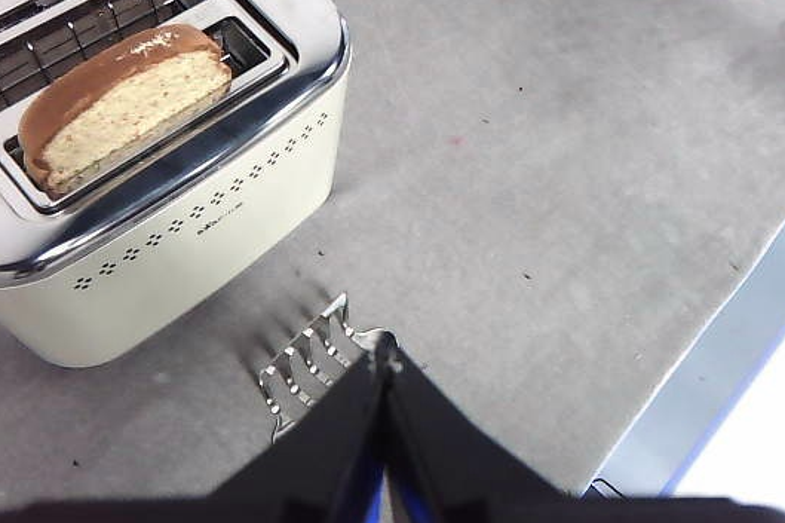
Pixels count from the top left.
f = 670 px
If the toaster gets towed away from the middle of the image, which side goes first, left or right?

left

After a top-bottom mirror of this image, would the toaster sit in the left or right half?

left

